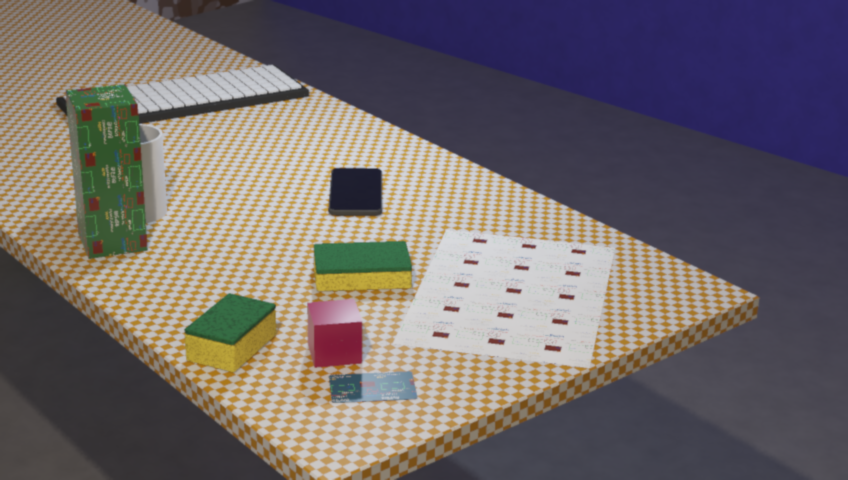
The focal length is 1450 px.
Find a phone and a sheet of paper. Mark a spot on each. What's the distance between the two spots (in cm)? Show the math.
Phone: at (355, 192), depth ≈ 188.6 cm
Sheet of paper: at (510, 299), depth ≈ 164.1 cm
Offset in the image plane ≈ 22.8 cm
Depth offset = 188.6 - 164.1 = 24.5 cm
Total distance = sqrt(offset in the image plane^2 + depth offset^2) = sqrt(22.8^2 + 24.5^2) = 33.5 cm
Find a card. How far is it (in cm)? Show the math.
Location: (372, 387)
Edge pixels: (330, 389), (414, 385)
Size in pixels = sqrt((414 - 330)^2 + (389 - 385)^2) = 84 px
Actual size ≈ 8.5 cm
Depth = focal length * actual size / size in pixels = 1450 * 8.5 / 84 = 146.7 cm
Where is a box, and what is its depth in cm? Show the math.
Location: (107, 170)
Edge pixels: (100, 87), (115, 254)
Size in pixels = sqrt((115 - 100)^2 + (254 - 87)^2) = 168 px
Actual size ≈ 19.8 cm
Depth = focal length * actual size / size in pixels = 1450 * 19.8 / 168 = 170.9 cm
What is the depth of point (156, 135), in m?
1.813
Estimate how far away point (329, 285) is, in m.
1.645
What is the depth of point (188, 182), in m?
1.925
